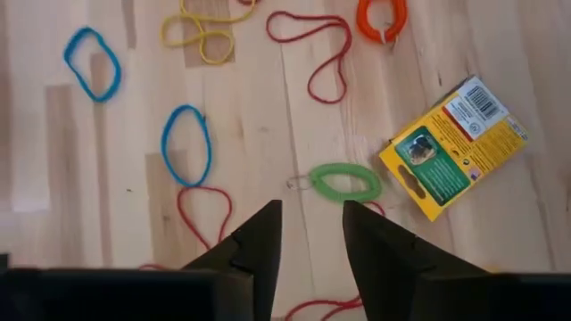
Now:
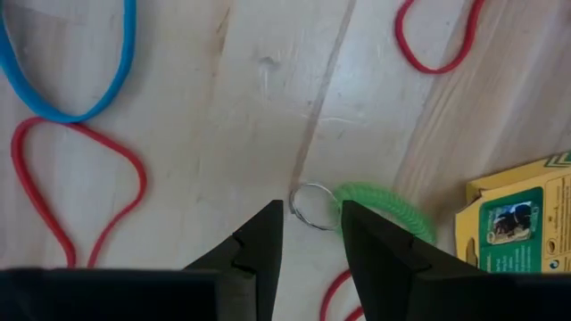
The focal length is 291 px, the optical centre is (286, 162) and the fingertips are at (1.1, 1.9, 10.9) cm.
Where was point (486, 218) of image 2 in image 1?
[403, 152]
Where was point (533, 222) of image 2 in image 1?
[433, 144]
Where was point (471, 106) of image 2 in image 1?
[365, 107]
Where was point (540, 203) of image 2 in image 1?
[428, 133]
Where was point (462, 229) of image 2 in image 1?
[389, 161]
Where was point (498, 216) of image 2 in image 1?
[409, 148]
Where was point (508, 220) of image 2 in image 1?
[417, 148]
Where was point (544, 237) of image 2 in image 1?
[446, 149]
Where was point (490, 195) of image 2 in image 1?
[396, 140]
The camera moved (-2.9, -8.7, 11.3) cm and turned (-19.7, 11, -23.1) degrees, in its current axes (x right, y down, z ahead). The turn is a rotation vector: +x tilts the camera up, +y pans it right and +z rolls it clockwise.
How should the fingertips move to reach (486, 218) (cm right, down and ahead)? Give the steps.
Same point in image 1: (403, 152)
Lens distortion: small
Corrected for the turn = (403, 152) rotated by (19.7, -11, 23.1) degrees = (361, 90)
Parallax in y = 90 - 218 = -128 px
Pixels from centre = 90 - 162 = -72 px
Depth = (focal length * move down - pixels from centre * move ahead) / parallax = (291 * (-8.7) - (-72) * 11.3) / (-128) = (-2531.7 - (-813.6)) / (-128) = -1718.1 / (-128) = 13.4 cm
Right of the camera = (x - centre x) * depth / focal length = (486 - 286) * 13.4 / 291 = 9.2 cm
Down from the camera = (y - centre y) * depth / focal length = (218 - 162) * 13.4 / 291 = 2.6 cm
From the fingertips = (right, down, depth) - fingertips = (9.2, 2.6, 13.4) - (1.1, 1.9, 10.9) = (8.1, 0.7, 2.5) cm
If I closed now, would that point be between the fingertips? no
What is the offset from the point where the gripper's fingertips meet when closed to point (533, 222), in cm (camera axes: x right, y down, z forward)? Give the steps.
Same point in image 1: (433, 144)
Lens distortion: small
Corrected for the turn = (433, 144) rotated by (19.7, -11, 23.1) degrees = (389, 94)
Parallax in x = 389 - 533 = -144 px
Pixels from centre = 389 - 286 = 103 px
Depth = (focal length * move right - pixels from centre * move ahead) / parallax = (291 * (-2.9) - 103 * 11.3) / (-144) = (-843.9 - 1163.9) / (-144) = -2007.8 / (-144) = 13.9 cm
Right of the camera ≈ 12.0 cm
Down from the camera ≈ 2.9 cm
From the fingertips = (right, down, depth) - fingertips = (12.0, 2.9, 13.9) - (1.1, 1.9, 10.9) = (10.9, 1.0, 3.0) cm
If I closed now, would that point be between the fingertips? no
